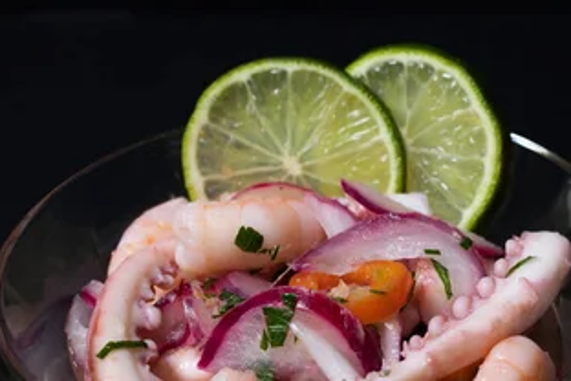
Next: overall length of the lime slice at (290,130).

50 mm

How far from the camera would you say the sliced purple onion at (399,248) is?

434 mm

